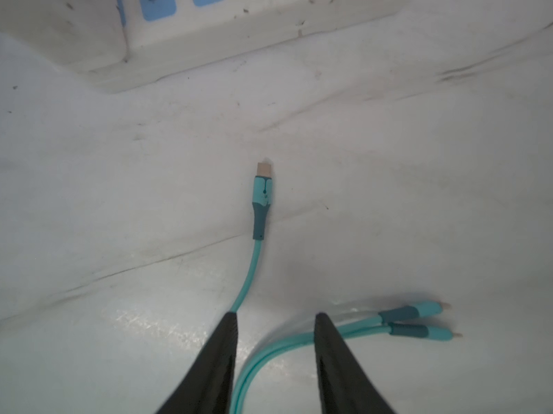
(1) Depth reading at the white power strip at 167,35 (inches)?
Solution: The range from the camera to the white power strip at 167,35 is 4.0 in.
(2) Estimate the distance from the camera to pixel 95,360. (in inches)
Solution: Measured from the camera, pixel 95,360 is 5.3 in away.
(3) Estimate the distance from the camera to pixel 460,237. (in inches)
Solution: In camera coordinates, pixel 460,237 has a depth of 5.1 in.
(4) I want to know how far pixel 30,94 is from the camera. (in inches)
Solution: The camera is separated from pixel 30,94 by 5.2 in.
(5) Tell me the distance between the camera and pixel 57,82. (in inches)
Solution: The camera depth at pixel 57,82 is 5.2 in.
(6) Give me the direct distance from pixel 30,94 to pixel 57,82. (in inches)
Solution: Measured in 3D, the distance from pixel 30,94 to pixel 57,82 is 0.7 in.
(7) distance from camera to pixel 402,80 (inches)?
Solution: Pixel 402,80 sits 5.1 in from the camera.
